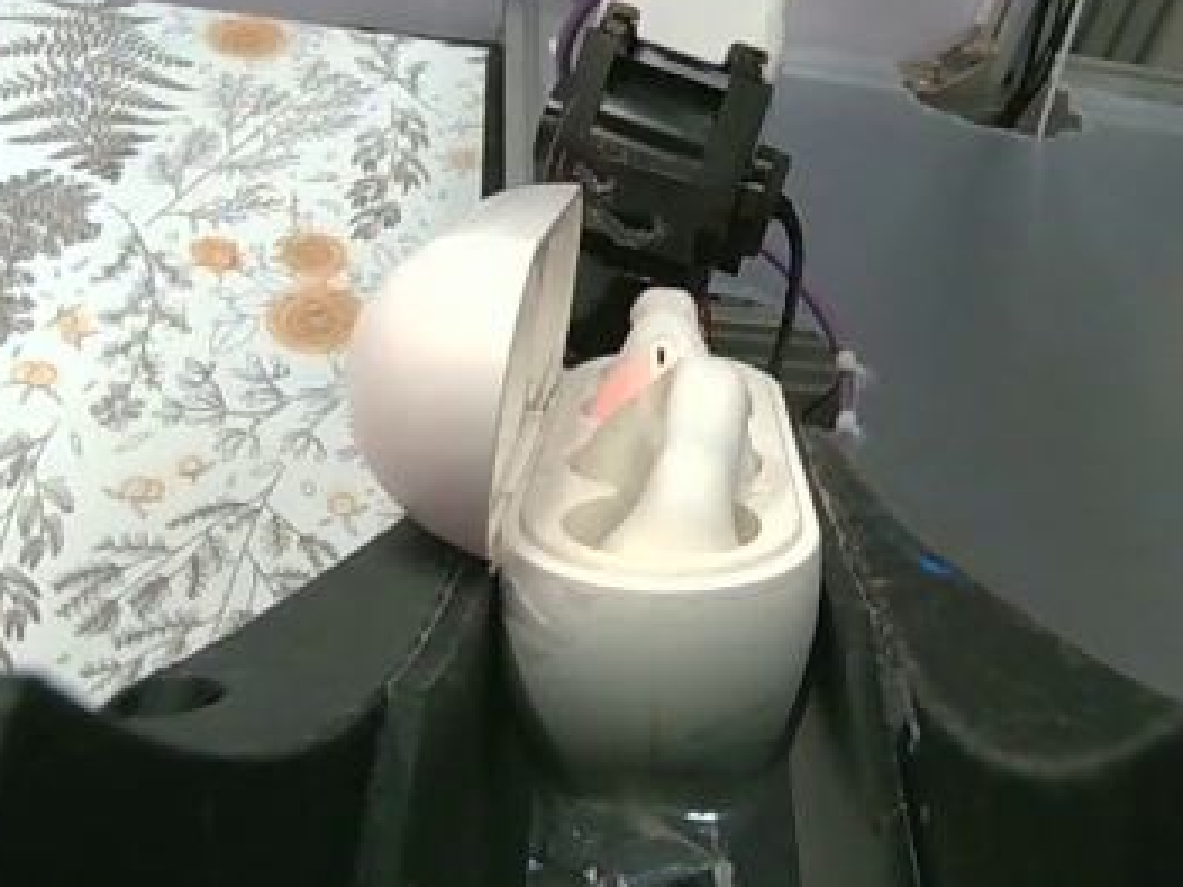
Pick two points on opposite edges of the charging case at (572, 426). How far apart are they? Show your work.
Real size ≈ 4.6 cm
Endpoints: (452, 233), (774, 748)
Size in the image = √((774 − 452)² + (748 − 233)²) = 607 px
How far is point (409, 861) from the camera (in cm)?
6.9
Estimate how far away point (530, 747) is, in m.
0.098
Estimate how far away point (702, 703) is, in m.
0.090
